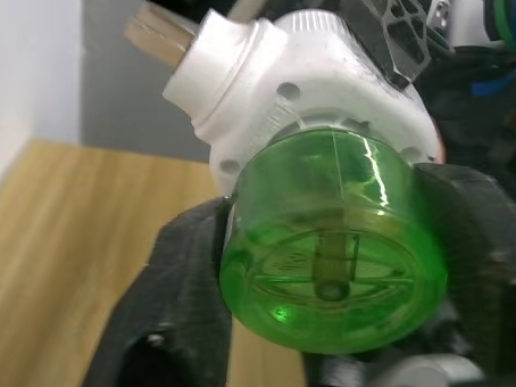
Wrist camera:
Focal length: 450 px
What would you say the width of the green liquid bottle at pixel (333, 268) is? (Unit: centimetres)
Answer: 4.1
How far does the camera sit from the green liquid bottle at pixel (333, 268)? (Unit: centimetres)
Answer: 8.6
